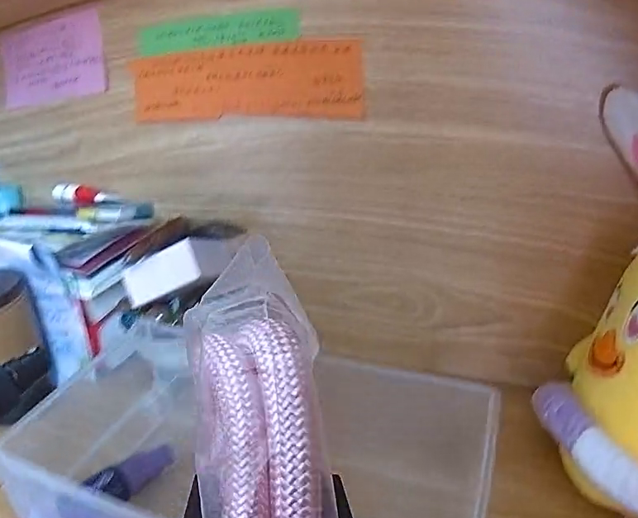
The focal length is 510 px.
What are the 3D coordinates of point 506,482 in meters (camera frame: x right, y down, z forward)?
(0.134, 0.147, 0.312)

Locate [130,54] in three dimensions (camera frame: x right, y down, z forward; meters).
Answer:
(-0.164, -0.196, 0.423)

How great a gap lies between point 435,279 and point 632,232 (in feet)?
0.557

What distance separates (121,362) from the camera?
33.8 cm

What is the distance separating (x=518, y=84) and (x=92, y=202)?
1.274 feet

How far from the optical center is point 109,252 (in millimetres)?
409

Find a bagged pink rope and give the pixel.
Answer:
[264,480]

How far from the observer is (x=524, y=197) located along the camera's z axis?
36.8 centimetres

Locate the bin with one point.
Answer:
[470, 463]

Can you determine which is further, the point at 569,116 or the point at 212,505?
the point at 569,116

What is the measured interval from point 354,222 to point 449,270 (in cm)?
8.7

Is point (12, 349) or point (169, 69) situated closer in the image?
point (12, 349)

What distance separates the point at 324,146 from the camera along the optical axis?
1.332 feet

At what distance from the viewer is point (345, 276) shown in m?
0.438

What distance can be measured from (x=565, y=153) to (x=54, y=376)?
1.576ft

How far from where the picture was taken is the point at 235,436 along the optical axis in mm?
96

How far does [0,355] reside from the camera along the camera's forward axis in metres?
0.340

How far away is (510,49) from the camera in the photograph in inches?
13.08

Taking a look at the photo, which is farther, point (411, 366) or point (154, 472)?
point (411, 366)
